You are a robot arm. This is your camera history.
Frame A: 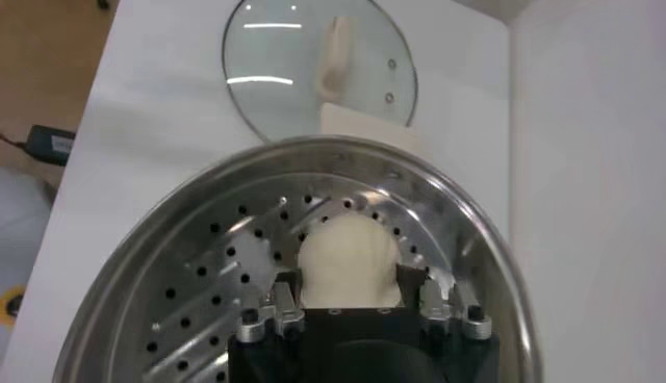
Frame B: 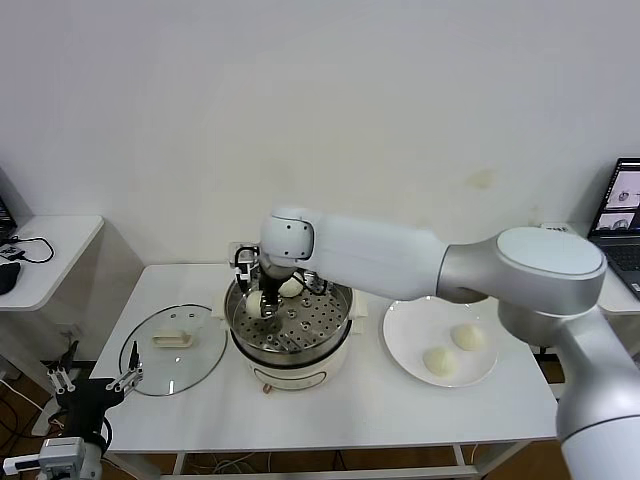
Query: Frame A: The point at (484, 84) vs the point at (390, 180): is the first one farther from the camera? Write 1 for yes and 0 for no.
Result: 1
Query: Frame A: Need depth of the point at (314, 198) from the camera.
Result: 28.6 centimetres
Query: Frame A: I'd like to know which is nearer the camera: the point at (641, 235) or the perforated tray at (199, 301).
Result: the perforated tray at (199, 301)
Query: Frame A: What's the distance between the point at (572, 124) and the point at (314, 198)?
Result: 42.1 centimetres
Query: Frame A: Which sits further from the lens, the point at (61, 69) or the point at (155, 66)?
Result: the point at (61, 69)
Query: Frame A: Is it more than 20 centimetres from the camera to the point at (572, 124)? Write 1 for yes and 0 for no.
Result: 1
